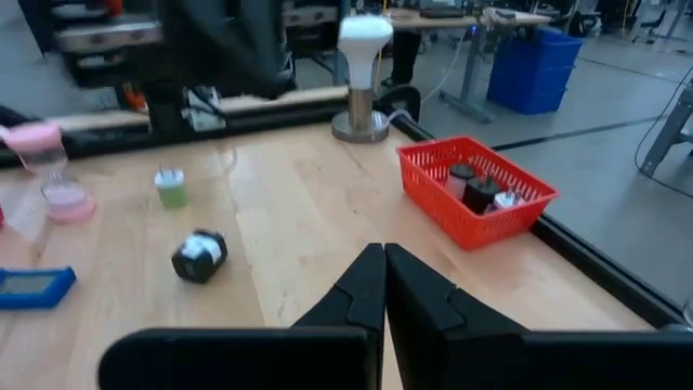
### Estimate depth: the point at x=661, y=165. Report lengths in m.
Estimated at 2.25 m.

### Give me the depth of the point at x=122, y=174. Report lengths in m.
Around 0.47 m.

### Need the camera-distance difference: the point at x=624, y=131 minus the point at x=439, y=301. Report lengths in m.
2.60 m.

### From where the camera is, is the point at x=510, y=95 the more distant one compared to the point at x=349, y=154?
Yes.

